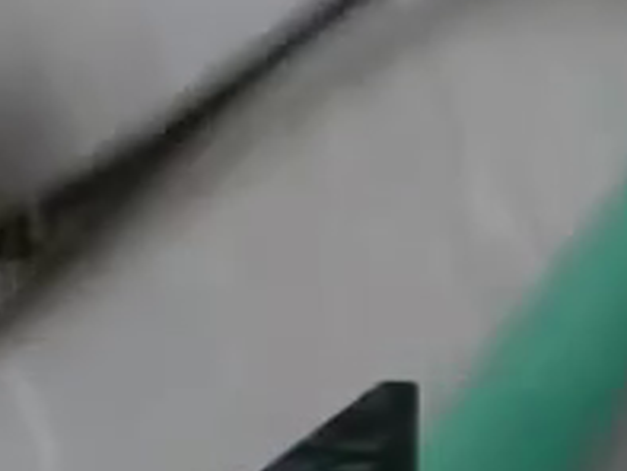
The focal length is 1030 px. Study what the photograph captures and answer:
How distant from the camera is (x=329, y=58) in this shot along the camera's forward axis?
155mm

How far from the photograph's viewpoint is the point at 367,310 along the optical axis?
148 mm

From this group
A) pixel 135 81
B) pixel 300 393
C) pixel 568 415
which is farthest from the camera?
pixel 135 81

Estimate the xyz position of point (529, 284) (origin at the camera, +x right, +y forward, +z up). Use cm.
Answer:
(2.9, 13.6, -0.7)

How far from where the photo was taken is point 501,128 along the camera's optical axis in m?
0.140

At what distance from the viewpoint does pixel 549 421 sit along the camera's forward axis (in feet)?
0.417

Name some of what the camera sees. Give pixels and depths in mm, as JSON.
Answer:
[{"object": "teal-handled spoon", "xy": [574, 367], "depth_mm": 126}]

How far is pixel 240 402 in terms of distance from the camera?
0.514ft

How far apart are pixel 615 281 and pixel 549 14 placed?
39mm

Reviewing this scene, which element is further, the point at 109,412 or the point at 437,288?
the point at 109,412

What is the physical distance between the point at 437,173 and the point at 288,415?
1.64 inches

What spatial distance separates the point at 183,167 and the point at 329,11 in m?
0.036

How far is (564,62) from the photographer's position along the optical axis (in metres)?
0.136

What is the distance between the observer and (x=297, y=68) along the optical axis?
15.8 cm

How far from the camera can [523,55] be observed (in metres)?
0.140

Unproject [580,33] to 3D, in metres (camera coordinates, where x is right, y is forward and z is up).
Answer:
(0.036, 0.136, 0.027)

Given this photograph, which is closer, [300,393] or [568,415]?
[568,415]
